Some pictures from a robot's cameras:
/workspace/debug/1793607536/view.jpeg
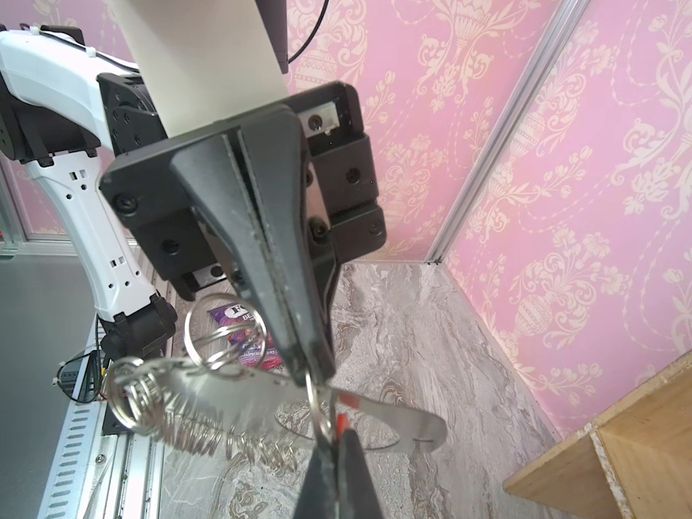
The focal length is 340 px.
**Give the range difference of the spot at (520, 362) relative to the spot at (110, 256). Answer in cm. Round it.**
Approximately 39 cm

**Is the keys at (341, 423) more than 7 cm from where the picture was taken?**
Yes

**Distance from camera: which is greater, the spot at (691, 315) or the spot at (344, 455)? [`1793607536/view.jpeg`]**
The spot at (691, 315)

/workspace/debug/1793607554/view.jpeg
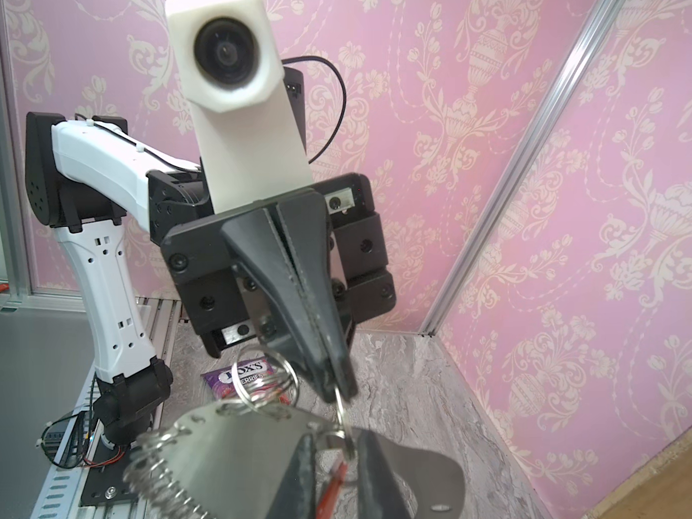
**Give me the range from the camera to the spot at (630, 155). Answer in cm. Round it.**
Approximately 65 cm

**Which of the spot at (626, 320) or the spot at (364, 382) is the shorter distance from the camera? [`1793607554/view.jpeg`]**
The spot at (626, 320)

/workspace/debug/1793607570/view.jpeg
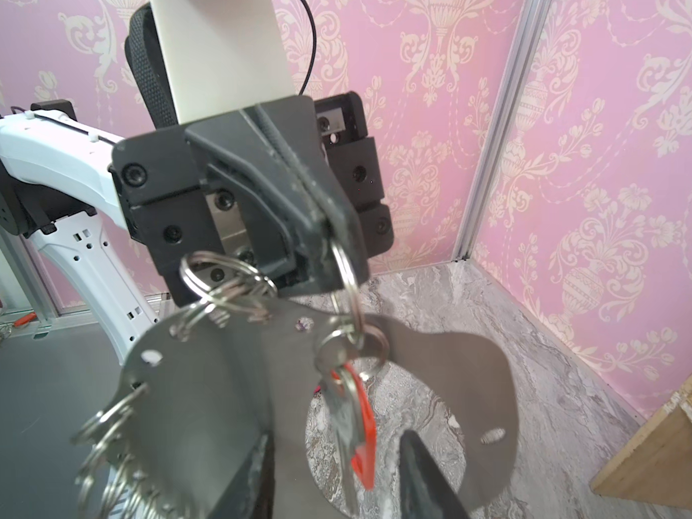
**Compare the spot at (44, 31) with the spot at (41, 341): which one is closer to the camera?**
The spot at (44, 31)

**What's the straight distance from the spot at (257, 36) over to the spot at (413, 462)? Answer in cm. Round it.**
Approximately 14 cm

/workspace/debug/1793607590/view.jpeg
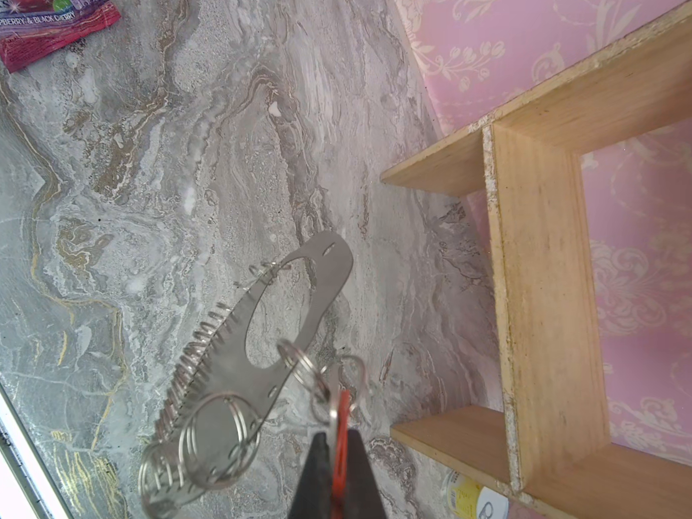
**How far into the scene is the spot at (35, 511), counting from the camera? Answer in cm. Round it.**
Approximately 31 cm

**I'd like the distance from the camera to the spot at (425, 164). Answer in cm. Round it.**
Approximately 51 cm

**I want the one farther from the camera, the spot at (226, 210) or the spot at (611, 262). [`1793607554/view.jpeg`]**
The spot at (611, 262)

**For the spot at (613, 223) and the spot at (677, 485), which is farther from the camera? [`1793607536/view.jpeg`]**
The spot at (613, 223)

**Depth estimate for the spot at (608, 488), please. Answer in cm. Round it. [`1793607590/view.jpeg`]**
Approximately 35 cm

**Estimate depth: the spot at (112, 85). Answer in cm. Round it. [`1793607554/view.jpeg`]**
Approximately 56 cm

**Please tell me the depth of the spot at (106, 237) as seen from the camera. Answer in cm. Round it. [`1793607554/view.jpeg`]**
Approximately 41 cm

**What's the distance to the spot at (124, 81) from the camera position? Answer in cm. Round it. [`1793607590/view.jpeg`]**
Approximately 39 cm

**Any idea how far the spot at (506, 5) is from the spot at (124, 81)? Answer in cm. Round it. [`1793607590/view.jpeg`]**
Approximately 56 cm

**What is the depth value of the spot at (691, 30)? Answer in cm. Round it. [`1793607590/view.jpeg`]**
Approximately 27 cm

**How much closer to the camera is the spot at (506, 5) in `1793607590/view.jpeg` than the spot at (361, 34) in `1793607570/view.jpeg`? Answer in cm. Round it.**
10 cm

